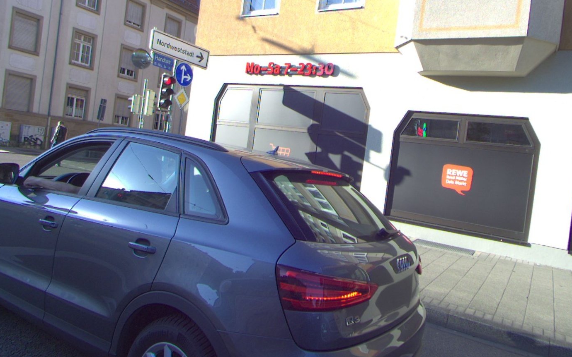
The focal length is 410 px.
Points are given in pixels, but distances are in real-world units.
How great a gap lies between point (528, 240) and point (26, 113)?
85.6 ft

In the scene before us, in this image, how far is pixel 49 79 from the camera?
82.1ft

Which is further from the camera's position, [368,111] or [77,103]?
[77,103]

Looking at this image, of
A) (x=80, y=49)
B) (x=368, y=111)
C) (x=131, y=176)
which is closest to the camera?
(x=131, y=176)

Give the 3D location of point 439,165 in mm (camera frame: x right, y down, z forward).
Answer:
(3392, -281, 8880)

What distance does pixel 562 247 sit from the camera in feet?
24.9

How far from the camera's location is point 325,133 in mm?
10348

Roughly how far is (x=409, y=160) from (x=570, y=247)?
3.47 meters

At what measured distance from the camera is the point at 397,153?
938 centimetres

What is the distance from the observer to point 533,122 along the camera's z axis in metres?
7.88

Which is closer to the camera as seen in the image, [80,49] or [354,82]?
[354,82]

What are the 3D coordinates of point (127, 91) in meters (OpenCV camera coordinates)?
(-11.22, -5.98, 29.33)

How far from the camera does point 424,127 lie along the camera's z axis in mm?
13101

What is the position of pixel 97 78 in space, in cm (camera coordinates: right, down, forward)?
(-1246, -640, 2743)

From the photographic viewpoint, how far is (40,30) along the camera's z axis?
24312 mm

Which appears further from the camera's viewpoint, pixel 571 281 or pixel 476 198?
pixel 476 198

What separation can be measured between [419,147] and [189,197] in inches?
266

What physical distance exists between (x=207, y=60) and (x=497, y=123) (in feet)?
24.2

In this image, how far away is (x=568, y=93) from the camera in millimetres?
7568

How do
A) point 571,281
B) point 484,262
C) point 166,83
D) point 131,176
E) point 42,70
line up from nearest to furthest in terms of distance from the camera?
1. point 131,176
2. point 571,281
3. point 484,262
4. point 42,70
5. point 166,83

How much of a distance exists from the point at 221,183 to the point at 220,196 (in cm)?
129

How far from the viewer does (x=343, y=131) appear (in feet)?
33.2

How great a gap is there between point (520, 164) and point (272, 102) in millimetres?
6273
